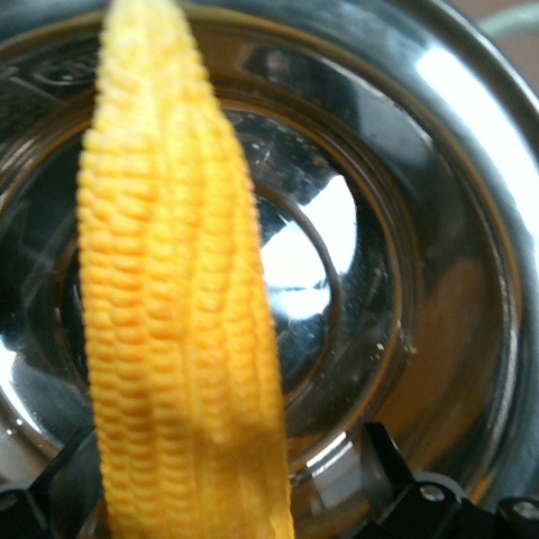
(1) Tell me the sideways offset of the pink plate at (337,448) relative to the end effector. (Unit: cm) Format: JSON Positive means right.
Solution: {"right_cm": null}
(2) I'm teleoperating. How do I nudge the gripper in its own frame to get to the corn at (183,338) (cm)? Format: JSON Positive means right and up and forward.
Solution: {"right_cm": -1.0, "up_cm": 4.8, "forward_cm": -4.6}
